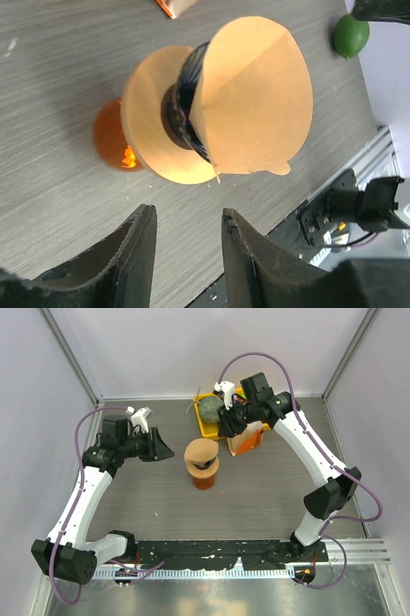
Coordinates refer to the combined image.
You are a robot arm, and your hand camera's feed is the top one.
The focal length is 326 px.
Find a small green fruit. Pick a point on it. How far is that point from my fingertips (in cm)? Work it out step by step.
Where the fingertips would meet: pixel (187, 211), depth: about 14.9 cm
Small green fruit: pixel (351, 35), depth: about 62.4 cm
Ahead = object depth - fingertip depth = 62.4 - 14.9 = 47.5 cm
Right of the fingertips: about 30.8 cm
Down from the fingertips: about -28.1 cm
Distance = sqrt(ahead^2 + right^2 + down^2) = sqrt(47.5^2 + 30.8^2 + (-28.1)^2) = 63.2 cm
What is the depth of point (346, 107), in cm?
69.5
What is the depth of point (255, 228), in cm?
52.9
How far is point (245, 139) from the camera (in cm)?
23.8
